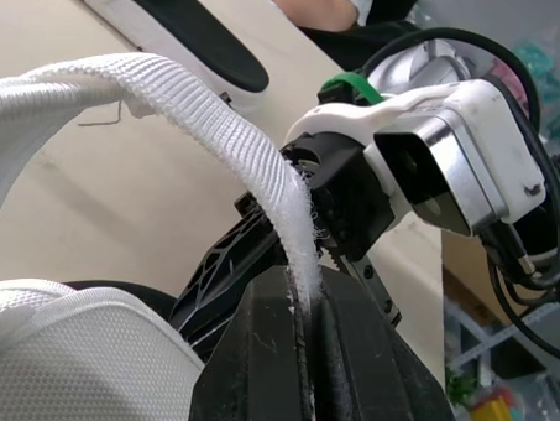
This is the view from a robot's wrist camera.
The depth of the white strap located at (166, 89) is 7.3 centimetres.
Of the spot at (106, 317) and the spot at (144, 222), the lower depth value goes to the spot at (106, 317).
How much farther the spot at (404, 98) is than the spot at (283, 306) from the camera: 10.6 centimetres.
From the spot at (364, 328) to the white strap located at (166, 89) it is 4.6 centimetres.
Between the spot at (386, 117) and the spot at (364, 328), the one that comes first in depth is the spot at (364, 328).
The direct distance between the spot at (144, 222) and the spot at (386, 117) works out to 12.2 centimetres.
